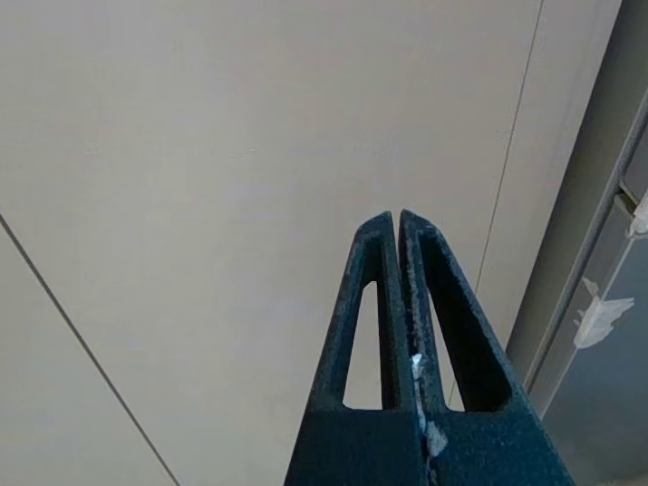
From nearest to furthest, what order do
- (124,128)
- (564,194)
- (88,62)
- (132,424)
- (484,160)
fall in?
1. (88,62)
2. (124,128)
3. (484,160)
4. (564,194)
5. (132,424)

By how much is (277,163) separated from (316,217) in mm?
76

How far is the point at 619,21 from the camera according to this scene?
18.74 inches

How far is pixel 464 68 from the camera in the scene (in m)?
0.464

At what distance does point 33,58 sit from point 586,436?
87.2 centimetres

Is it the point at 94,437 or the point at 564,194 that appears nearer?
the point at 564,194

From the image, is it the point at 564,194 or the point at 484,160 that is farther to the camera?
the point at 564,194

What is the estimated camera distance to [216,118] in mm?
460

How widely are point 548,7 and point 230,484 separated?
881 mm

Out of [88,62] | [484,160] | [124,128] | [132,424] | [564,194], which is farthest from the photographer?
[132,424]

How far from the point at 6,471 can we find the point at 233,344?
0.421 metres

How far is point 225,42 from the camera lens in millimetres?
416

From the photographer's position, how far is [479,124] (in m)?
0.507

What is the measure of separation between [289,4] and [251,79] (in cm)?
6.3

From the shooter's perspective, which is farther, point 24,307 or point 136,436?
point 136,436

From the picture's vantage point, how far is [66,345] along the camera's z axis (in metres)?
0.642

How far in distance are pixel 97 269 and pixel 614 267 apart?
49.2cm

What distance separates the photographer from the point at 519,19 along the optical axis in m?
0.439

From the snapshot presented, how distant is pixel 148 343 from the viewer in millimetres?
662

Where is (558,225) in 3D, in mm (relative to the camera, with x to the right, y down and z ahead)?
(255, -20, 633)

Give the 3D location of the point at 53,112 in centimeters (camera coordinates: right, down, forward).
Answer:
(-19.5, -9.4, 43.5)

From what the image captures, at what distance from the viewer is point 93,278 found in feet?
1.868

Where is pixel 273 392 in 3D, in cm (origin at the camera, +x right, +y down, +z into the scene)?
(-6.7, 19.8, 78.9)
